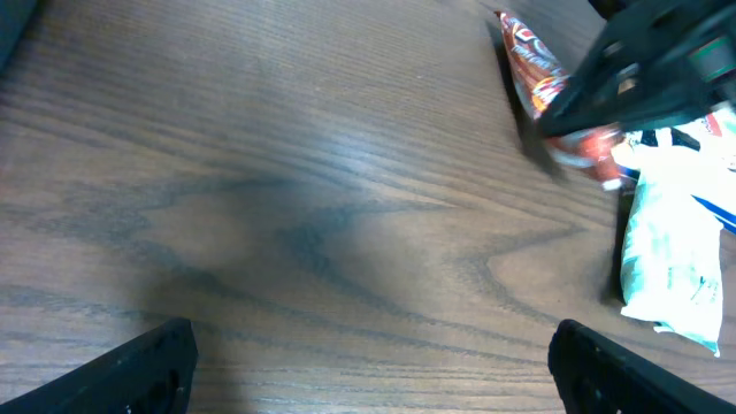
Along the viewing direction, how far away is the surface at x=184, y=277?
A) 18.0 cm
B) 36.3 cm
A

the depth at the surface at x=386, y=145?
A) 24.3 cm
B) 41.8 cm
A

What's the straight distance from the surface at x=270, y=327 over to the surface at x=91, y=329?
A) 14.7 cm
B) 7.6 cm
B

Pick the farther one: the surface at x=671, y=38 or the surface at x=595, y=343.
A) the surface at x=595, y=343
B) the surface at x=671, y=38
B

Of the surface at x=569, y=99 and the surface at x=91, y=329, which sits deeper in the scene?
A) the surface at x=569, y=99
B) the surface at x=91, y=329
A

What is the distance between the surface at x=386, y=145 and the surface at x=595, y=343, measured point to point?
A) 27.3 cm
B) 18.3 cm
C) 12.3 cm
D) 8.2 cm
B

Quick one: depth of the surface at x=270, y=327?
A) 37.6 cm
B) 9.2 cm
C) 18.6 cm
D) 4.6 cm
C

